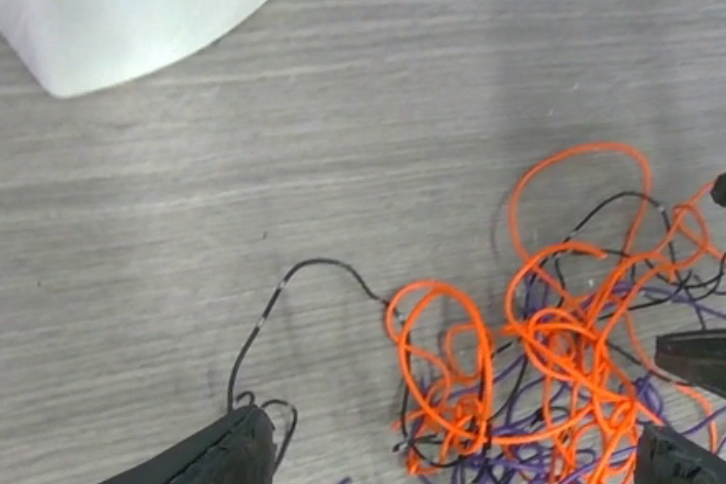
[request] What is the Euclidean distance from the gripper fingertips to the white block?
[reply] 0.135 m.
